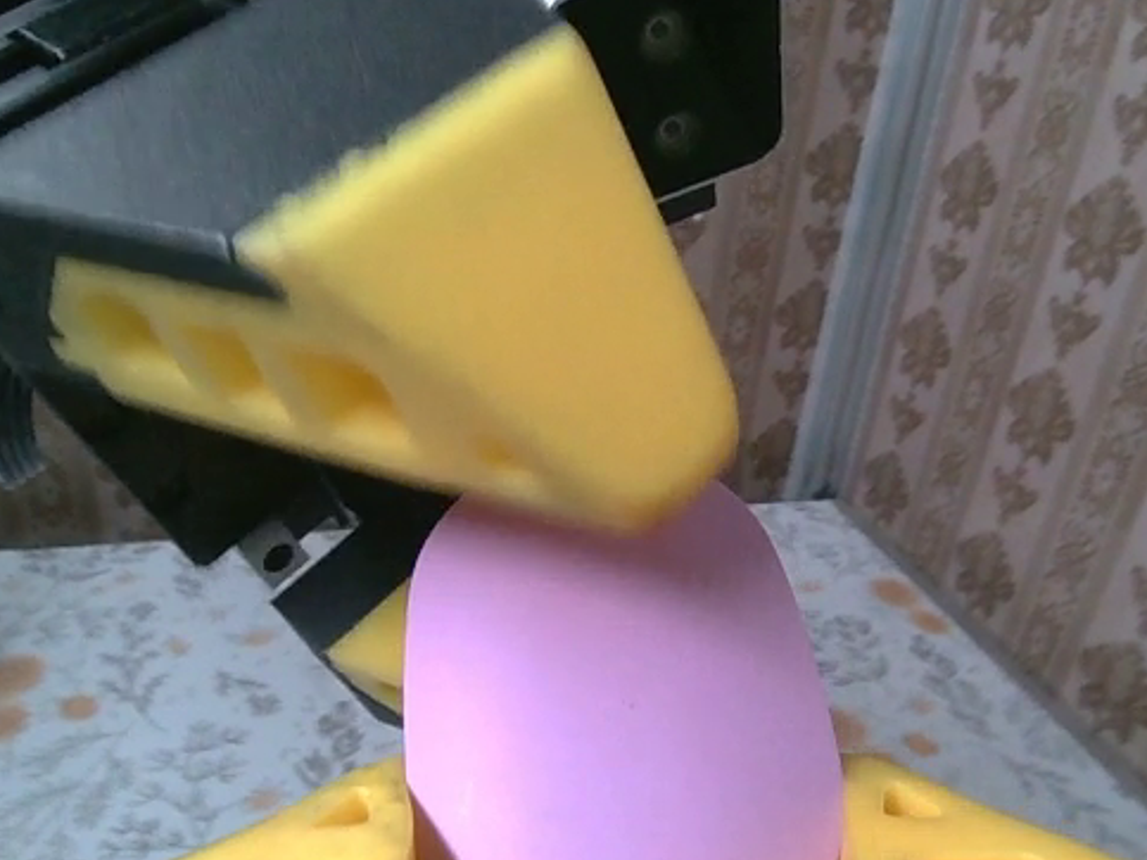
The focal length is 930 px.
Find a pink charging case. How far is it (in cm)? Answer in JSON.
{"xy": [616, 770], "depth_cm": 8.0}
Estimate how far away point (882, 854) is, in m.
0.07
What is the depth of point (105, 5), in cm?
11.0
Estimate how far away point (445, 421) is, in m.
0.08
